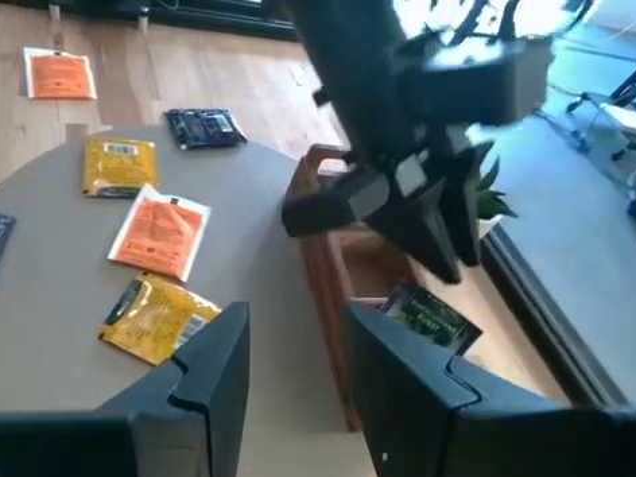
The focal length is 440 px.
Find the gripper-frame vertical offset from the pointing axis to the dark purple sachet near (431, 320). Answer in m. down 0.08
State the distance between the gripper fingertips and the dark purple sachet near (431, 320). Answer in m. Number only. 0.18
